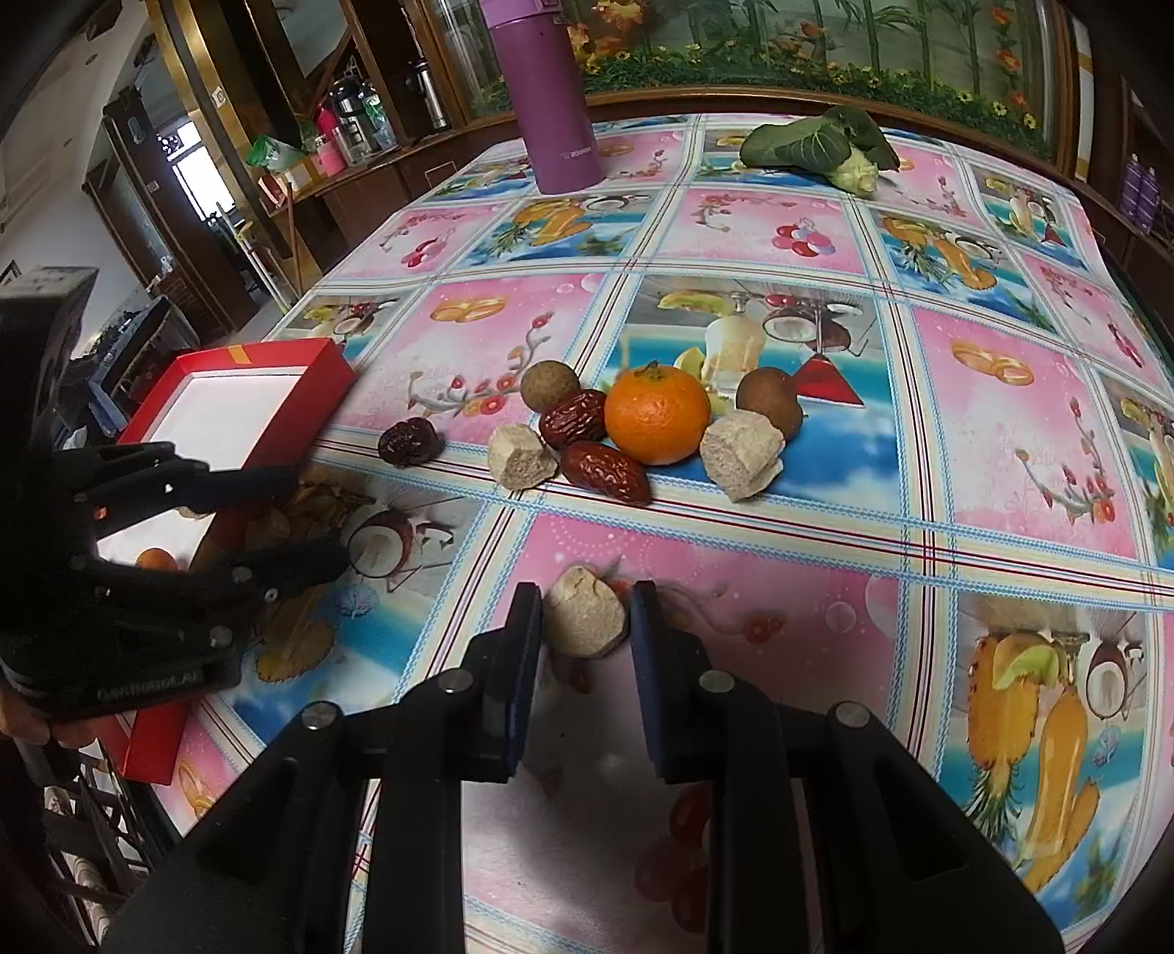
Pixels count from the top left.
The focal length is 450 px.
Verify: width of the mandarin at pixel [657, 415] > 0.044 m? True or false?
false

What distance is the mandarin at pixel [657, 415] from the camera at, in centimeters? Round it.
14 cm

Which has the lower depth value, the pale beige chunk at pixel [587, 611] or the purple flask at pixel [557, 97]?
the pale beige chunk

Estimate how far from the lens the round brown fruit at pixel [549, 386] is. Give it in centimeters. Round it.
17 cm

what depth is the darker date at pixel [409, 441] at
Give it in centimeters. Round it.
17 cm

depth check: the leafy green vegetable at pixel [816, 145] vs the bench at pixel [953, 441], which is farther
the leafy green vegetable

